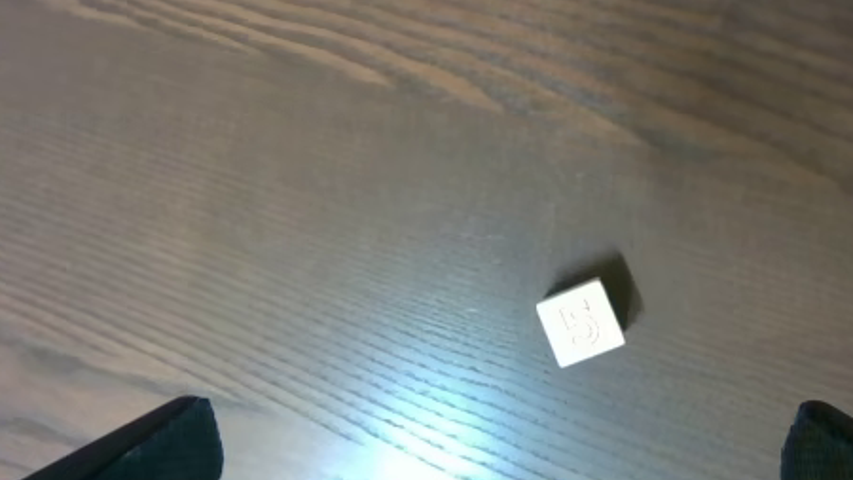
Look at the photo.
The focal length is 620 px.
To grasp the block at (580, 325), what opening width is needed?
Maybe 1.2 inches.
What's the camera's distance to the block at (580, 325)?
The camera is 10.6 inches from the block at (580, 325).
